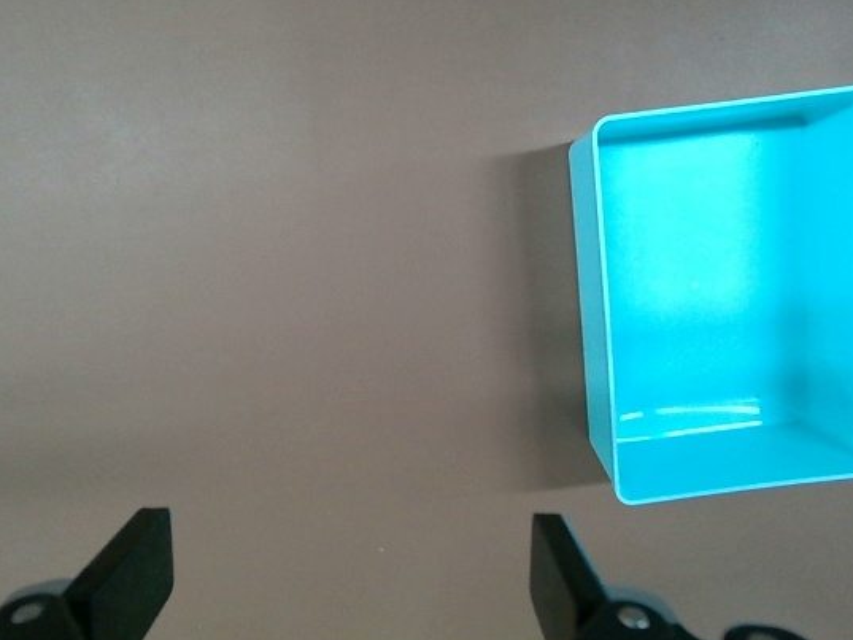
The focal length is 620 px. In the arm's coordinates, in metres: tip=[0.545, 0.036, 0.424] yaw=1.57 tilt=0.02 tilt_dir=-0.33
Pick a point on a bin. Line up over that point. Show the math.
Bin: pixel (593, 300)
Where the gripper would land: (385, 300)
Error right in the picture ≈ 0.188 m
Error up in the picture ≈ 0.003 m
Picture right, in the arm's axes = (cos(yaw), sin(yaw)) = (cos(1.57), sin(1.57)) = (0.001, 1.000)
Picture up, in the arm's axes = (-sin(yaw), cos(yaw)) = (-1.000, 0.001)
Move = error right * picture right + error up * picture up = 0.188 * (0.001, 1.000) + 0.003 * (-1.000, 0.001) = (-0.003, 0.188) m
Goal = tip + move = (0.545, 0.036) + (-0.003, 0.188) = (0.542, 0.224) m
Distance to move = sqrt((-0.003)^2 + 0.188^2) = 0.188 m
Lined up before the move (within 0.02 m)? 0.188 >= 0.02, so no
